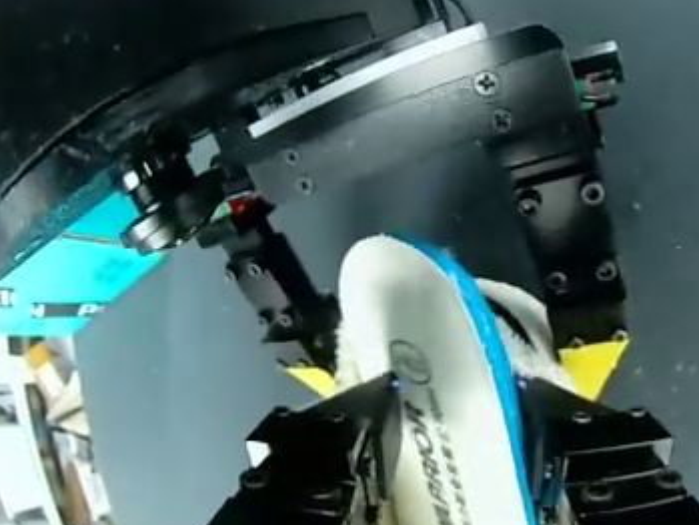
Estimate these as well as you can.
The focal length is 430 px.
Give me the range from the camera to the point at x=467, y=93. (Unit: centimetres) Tell me briefly.
Answer: Roughly 6.8 centimetres.
Which is further into the scene, the point at x=499, y=277 or the point at x=141, y=375? Answer in a sentence.
Answer: It would be the point at x=141, y=375.
So how far away from us is the point at x=273, y=317 in this picture? (Unit: centimetres) Tell me briefly.
Answer: 14.5 centimetres, roughly.
Please give distance of the point at x=643, y=19 from the point at x=513, y=1. (Unit: centimetres) Answer in a sentence.
Answer: It comes to 5.8 centimetres.
Guess how far the point at x=355, y=335 is from the lens. (Unit: centimetres) Tell me briefly.
Answer: Roughly 13.3 centimetres.
